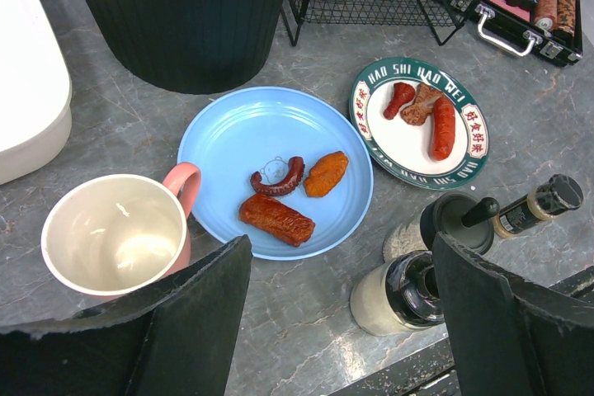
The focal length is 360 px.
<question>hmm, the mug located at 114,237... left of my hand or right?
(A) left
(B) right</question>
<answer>(A)</answer>
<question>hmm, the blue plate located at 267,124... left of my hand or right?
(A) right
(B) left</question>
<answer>(B)</answer>
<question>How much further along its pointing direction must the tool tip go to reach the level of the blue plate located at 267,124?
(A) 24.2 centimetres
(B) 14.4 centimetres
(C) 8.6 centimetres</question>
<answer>(A)</answer>
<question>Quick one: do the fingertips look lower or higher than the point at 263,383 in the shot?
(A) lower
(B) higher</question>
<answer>(B)</answer>
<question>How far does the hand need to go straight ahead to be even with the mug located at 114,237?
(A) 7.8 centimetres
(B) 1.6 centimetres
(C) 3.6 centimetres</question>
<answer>(A)</answer>
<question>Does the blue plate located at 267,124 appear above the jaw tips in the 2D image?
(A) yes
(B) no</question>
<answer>(A)</answer>
